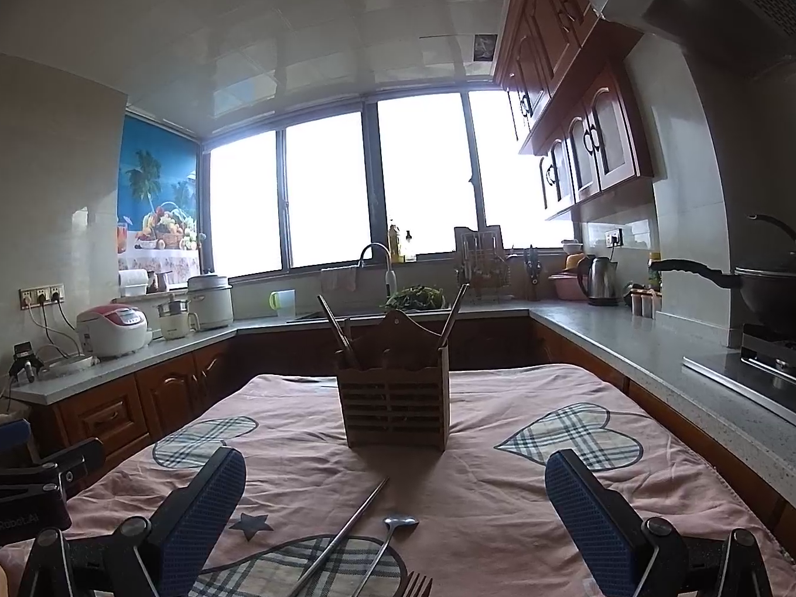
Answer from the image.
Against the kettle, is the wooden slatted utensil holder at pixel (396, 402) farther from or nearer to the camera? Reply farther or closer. closer
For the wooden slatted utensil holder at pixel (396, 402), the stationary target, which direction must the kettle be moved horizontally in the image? left
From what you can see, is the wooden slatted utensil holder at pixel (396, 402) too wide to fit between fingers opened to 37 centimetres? nope
